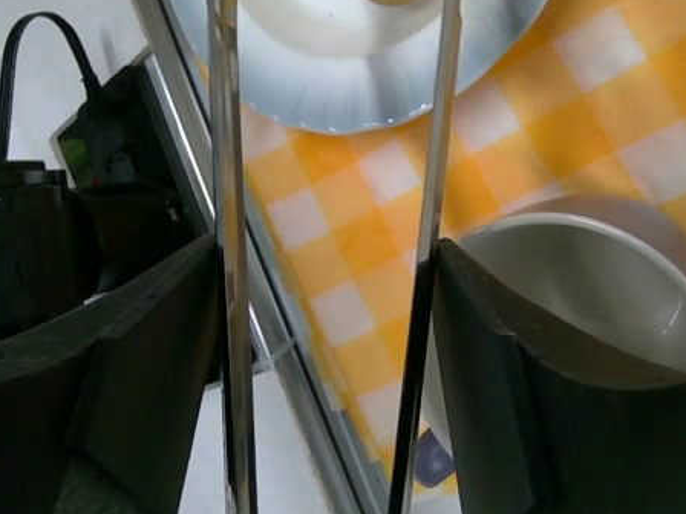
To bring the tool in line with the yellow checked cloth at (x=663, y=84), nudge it right.
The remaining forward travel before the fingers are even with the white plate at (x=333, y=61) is 4.8 in.
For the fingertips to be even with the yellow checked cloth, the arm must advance 3.2 in.
